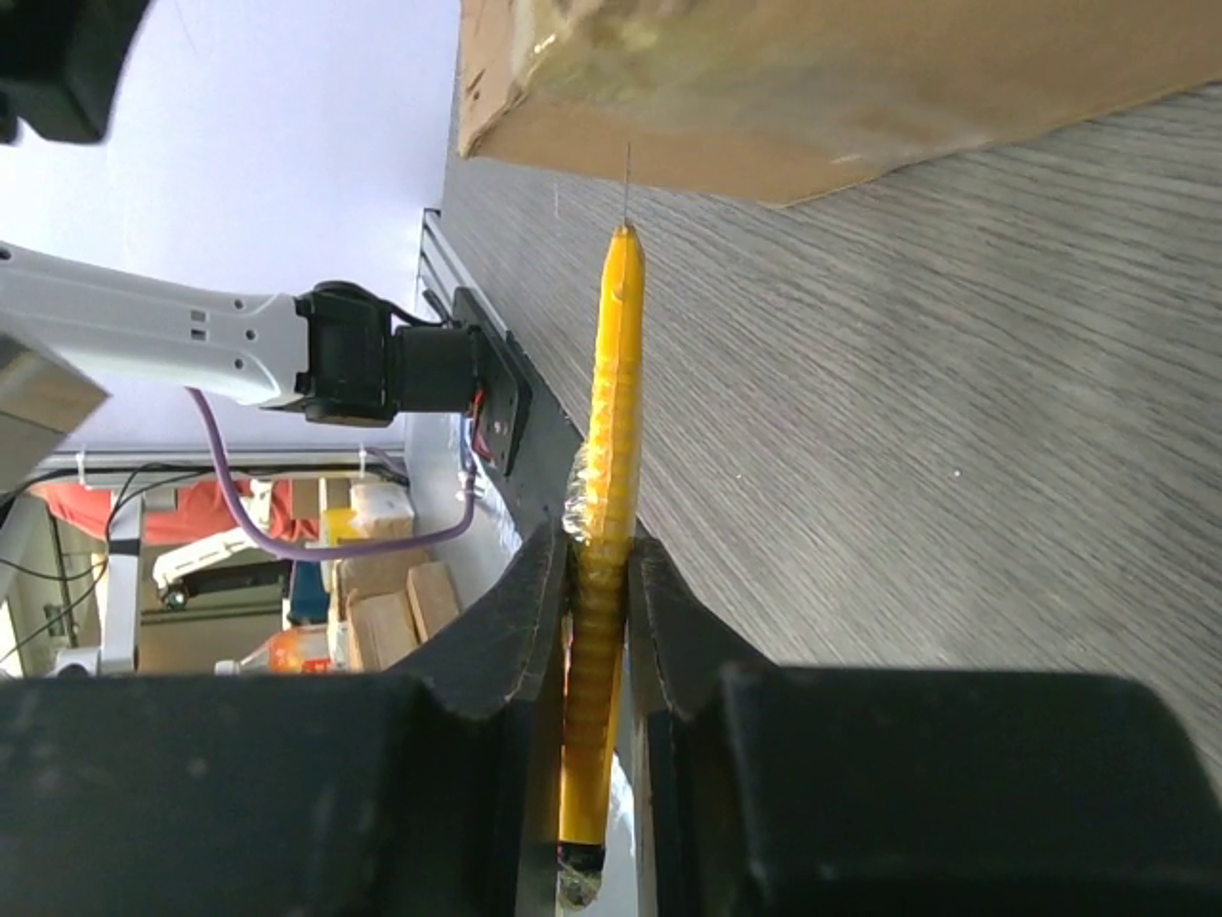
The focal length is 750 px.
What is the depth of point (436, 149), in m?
0.757
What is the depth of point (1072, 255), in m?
0.154
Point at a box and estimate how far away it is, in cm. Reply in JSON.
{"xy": [766, 100], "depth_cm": 14.4}
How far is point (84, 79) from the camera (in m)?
0.119
